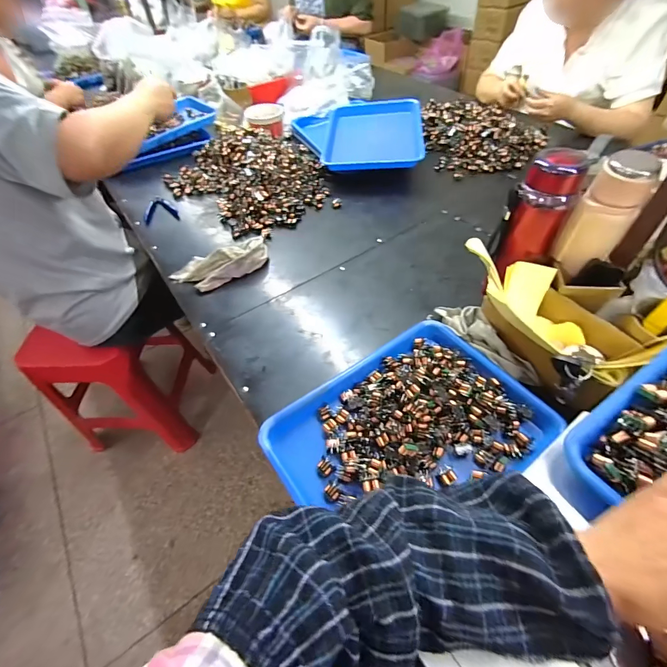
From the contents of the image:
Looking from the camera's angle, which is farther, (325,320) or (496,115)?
(496,115)

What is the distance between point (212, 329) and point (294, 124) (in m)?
0.760

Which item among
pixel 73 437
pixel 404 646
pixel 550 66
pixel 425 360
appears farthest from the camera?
pixel 73 437

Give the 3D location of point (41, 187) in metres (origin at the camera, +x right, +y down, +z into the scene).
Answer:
(-0.570, -0.285, 0.680)

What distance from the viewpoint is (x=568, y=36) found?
103.6cm

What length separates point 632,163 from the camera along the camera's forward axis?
1.454 feet

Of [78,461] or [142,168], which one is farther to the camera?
[78,461]

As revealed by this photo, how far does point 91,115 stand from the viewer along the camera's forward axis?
591mm

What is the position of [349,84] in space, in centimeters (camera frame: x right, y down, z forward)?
(5.3, -84.6, 118.3)

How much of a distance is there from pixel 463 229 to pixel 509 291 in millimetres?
277

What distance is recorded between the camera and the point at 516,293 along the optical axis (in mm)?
535

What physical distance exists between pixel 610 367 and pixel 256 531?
449 millimetres

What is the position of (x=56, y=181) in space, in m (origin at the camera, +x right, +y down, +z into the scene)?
(-0.546, -0.299, 0.686)

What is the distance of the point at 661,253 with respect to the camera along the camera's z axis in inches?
20.23

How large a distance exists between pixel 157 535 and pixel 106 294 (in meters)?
0.752

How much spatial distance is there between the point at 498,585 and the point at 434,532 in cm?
4.6

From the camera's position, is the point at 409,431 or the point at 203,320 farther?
the point at 203,320

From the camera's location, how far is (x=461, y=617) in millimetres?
208

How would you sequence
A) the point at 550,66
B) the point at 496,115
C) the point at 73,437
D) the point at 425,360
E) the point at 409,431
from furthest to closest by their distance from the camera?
the point at 73,437
the point at 550,66
the point at 496,115
the point at 425,360
the point at 409,431

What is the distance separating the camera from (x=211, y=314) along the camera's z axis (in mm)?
632

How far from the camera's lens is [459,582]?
213 mm

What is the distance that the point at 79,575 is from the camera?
101.1 cm

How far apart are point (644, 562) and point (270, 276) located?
622mm
